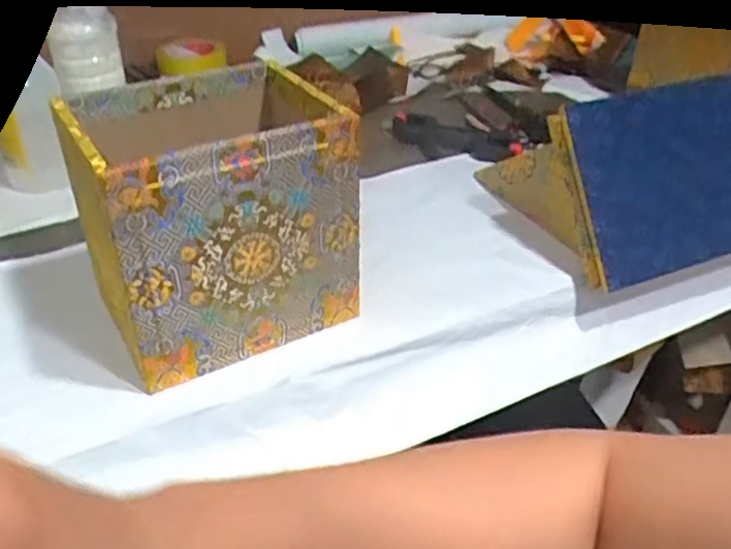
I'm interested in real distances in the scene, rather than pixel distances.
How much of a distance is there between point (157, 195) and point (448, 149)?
19.70 inches

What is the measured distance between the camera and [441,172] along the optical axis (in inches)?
31.21

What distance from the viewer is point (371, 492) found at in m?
0.31

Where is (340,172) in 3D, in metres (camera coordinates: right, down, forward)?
(-0.019, -0.075, 0.506)

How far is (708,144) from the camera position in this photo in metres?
0.63

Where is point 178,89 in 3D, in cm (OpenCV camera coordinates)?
(-15.1, -15.0, 55.6)

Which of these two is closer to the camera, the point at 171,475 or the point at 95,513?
the point at 95,513

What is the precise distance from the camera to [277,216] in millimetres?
494

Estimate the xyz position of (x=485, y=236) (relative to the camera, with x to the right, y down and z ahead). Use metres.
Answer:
(0.123, -0.038, 0.703)

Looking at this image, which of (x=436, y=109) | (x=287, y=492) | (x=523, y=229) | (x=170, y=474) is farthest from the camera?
(x=436, y=109)

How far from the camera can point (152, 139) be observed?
0.56 m

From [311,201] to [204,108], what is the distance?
143 mm

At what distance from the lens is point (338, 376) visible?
0.56m

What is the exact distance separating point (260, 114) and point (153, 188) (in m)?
0.20

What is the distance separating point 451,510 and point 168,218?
259 mm

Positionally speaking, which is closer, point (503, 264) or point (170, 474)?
point (170, 474)

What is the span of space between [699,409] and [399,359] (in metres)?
1.15

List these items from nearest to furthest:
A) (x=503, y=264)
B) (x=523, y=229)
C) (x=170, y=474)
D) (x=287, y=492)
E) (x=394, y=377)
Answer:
(x=287, y=492), (x=170, y=474), (x=394, y=377), (x=503, y=264), (x=523, y=229)

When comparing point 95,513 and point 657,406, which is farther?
point 657,406

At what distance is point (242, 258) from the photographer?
49.6cm

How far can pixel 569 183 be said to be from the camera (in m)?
0.64

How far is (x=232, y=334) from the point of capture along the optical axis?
52.5 centimetres

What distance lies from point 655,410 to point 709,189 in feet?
3.09
